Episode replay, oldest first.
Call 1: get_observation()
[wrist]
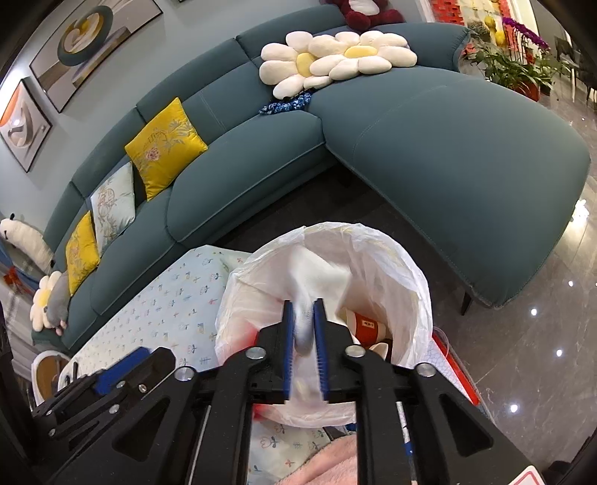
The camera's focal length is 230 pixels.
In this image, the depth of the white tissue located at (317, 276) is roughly 5.3 inches.
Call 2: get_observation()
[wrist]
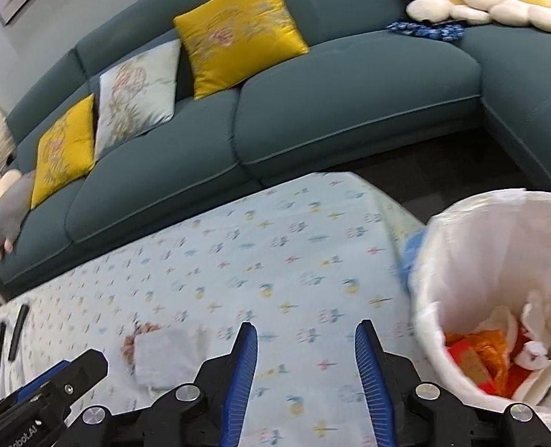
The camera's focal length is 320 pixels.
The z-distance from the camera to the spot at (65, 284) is 22.4 inches.
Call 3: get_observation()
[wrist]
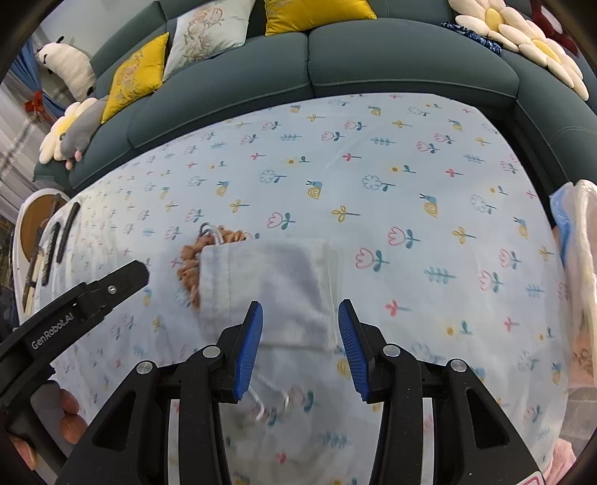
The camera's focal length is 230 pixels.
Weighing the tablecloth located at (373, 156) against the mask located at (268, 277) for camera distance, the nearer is the mask.
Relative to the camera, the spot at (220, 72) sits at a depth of 20.7 inches.
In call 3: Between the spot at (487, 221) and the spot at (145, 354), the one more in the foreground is the spot at (487, 221).
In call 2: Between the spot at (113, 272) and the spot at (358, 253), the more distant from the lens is the spot at (113, 272).
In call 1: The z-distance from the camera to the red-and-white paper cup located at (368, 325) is 15.0 inches.
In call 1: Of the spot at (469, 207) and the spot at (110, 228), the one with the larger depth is the spot at (110, 228).
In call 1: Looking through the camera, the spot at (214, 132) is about 40.6 inches away.
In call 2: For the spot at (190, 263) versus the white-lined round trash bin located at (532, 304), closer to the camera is the white-lined round trash bin located at (532, 304).
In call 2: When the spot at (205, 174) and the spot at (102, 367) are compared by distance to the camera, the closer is the spot at (102, 367).
